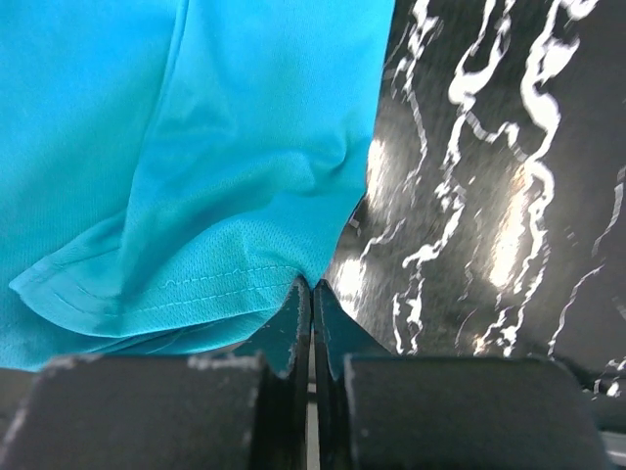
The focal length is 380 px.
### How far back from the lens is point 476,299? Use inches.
From the lens, point 476,299 is about 9.7 in away.

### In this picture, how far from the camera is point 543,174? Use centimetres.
In camera coordinates, point 543,174 has a depth of 22.5 cm.

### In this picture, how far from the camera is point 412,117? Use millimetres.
In this image, the depth of point 412,117 is roughly 222 mm.

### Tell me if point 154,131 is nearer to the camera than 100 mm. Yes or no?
No

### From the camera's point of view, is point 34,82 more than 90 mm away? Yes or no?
Yes

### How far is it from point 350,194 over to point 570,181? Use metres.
A string stretched from point 350,194 to point 570,181 would measure 0.136 m.

